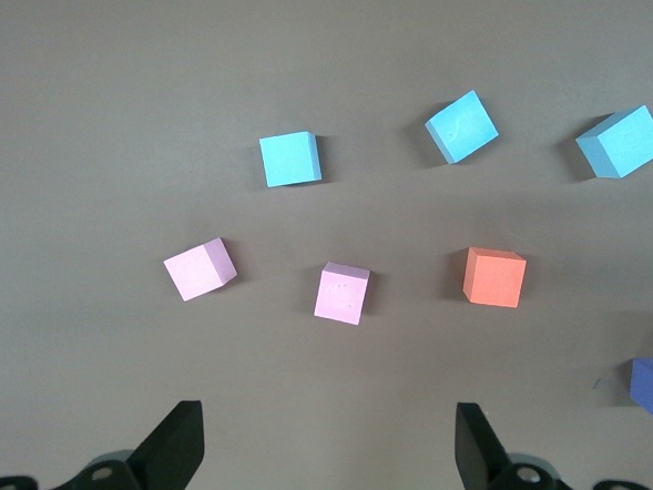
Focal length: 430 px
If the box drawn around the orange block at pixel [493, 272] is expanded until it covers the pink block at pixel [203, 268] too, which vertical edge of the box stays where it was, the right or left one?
Right.
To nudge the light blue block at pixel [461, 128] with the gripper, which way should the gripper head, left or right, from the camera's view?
Right.
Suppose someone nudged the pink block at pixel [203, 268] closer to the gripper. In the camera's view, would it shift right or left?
Right.
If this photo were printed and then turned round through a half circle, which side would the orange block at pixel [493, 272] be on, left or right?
Left.
